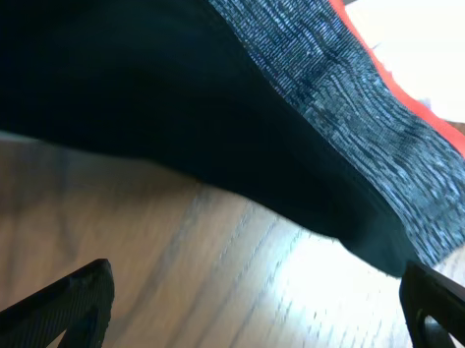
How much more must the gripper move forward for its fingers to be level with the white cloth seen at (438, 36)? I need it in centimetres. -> Approx. 7.2 cm.
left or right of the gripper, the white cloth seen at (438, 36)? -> Should be right.
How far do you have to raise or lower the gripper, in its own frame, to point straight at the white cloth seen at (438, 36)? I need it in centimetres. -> It's 6.7 cm up.
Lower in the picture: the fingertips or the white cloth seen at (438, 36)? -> The fingertips are lower in the picture.
